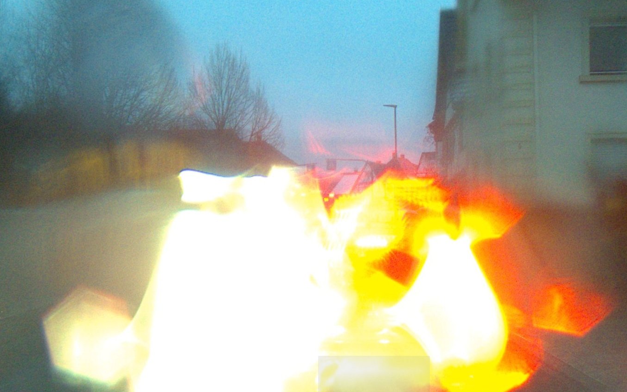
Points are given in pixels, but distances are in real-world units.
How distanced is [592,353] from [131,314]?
722cm

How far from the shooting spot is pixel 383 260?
531 cm

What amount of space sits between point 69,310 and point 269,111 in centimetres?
3614

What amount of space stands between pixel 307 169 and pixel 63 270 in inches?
1980

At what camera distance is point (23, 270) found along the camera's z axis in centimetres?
2106

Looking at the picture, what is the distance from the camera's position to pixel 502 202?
58.5 feet

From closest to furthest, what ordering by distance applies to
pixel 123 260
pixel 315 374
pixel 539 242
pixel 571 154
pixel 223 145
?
pixel 315 374 < pixel 539 242 < pixel 571 154 < pixel 123 260 < pixel 223 145

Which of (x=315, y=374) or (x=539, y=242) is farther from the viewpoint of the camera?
(x=539, y=242)

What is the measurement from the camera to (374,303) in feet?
17.0

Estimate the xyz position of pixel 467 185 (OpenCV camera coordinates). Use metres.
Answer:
(5.44, -0.37, 26.28)

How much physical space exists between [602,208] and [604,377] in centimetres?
949

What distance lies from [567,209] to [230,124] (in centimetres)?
3120

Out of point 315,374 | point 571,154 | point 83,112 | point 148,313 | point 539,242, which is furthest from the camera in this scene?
point 83,112

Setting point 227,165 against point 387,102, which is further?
point 227,165

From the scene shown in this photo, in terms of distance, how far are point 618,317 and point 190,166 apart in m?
29.9

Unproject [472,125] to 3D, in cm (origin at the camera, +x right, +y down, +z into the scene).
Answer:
(491, -207, 2302)

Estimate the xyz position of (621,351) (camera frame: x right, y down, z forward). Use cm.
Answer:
(335, 162, 798)

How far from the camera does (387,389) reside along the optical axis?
198 inches

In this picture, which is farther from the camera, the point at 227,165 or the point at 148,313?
the point at 227,165

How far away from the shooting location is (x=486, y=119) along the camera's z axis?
797 inches

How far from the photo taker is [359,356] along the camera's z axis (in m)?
5.08

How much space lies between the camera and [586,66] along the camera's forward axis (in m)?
16.9

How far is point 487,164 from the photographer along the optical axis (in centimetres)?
2007
